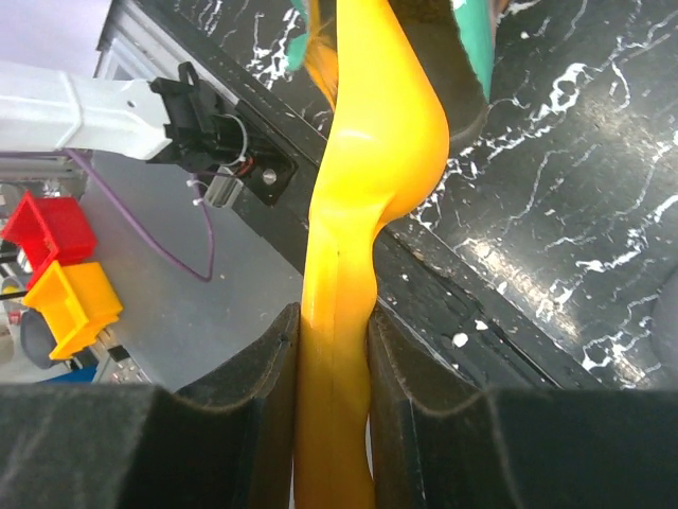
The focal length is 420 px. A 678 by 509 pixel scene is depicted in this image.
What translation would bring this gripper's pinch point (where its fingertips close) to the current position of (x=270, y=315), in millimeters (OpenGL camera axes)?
(-94, -59, -426)

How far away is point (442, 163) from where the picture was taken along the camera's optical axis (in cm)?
14.3

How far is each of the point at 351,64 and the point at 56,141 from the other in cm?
32.9

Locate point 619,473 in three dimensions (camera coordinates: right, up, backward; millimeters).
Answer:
(20, -16, -30)

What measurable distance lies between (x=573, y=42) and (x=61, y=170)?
77.1cm

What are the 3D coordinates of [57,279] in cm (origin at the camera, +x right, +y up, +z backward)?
(-49.2, -3.6, -71.8)

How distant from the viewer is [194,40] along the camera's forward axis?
1.857 ft

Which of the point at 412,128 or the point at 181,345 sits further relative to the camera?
the point at 181,345

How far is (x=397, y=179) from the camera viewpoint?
5.22 inches

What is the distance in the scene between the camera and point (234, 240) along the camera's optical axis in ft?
1.921

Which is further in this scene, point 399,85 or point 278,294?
point 278,294

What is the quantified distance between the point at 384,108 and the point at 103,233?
74.3 cm

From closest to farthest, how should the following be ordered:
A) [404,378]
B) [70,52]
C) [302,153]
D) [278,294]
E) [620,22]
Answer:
[404,378] < [620,22] < [302,153] < [278,294] < [70,52]

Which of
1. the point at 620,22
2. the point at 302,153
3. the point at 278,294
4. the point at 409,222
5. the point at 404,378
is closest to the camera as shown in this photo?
the point at 404,378

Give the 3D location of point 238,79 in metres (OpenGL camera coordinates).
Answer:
(-0.132, 0.235, -0.540)

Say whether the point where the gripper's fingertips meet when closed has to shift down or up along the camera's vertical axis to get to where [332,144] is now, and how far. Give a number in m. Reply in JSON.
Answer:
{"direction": "up", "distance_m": 0.056}

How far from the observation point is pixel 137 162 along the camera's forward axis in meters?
0.661

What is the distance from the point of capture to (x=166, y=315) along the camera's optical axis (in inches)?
26.92

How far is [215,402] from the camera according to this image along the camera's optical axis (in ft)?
0.220

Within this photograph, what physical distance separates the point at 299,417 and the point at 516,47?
40.2cm

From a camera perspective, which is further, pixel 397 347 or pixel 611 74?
pixel 611 74

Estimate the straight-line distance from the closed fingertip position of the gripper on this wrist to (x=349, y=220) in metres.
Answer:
0.037

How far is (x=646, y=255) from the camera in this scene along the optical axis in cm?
36.0

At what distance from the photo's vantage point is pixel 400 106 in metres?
0.132

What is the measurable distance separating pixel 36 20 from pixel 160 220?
0.311 meters

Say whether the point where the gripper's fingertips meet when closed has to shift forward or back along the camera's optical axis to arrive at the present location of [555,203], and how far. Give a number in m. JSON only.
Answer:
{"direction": "forward", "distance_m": 0.239}

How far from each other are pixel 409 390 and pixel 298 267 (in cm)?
47.0
